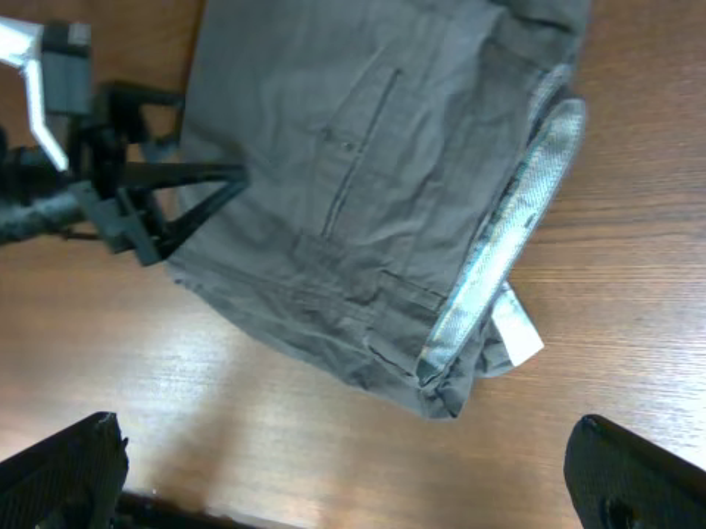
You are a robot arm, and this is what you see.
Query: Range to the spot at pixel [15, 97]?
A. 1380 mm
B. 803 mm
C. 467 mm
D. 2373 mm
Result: C. 467 mm
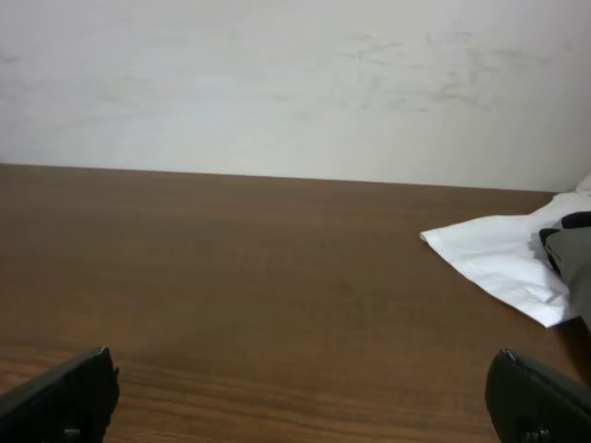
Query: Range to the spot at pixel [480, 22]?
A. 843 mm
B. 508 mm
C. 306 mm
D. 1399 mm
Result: B. 508 mm
